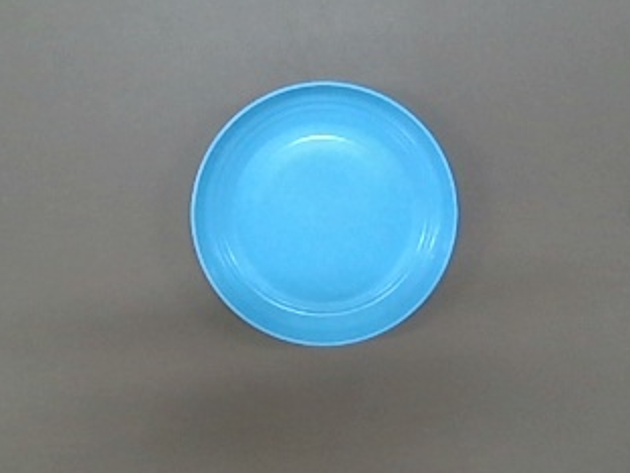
| the blue plate camera depth | 59.7 cm |
| width (the blue plate) | 19.7 cm |
